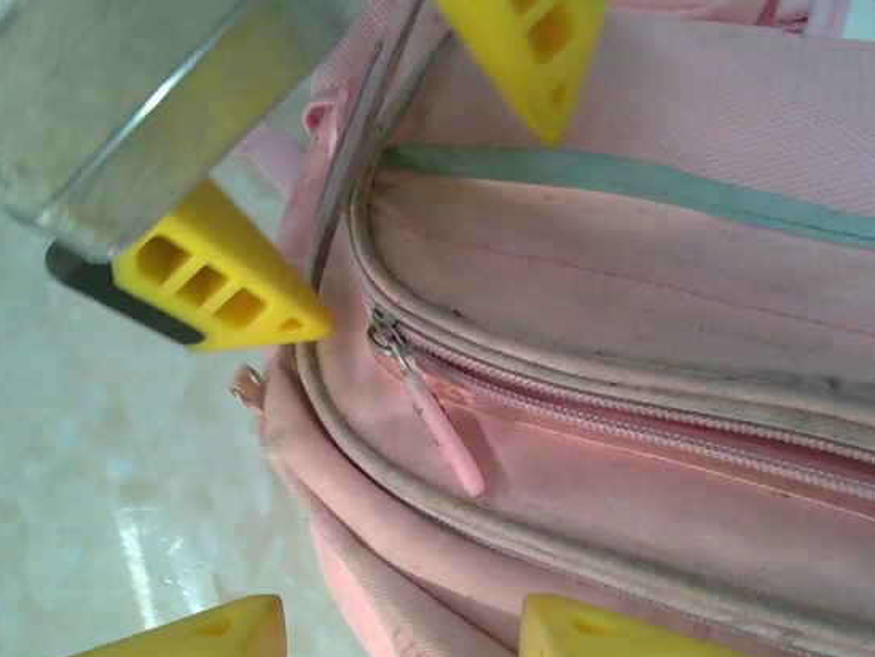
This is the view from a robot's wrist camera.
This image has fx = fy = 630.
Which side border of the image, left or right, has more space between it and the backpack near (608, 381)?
Left
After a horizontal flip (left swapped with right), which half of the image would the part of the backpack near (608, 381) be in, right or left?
Left
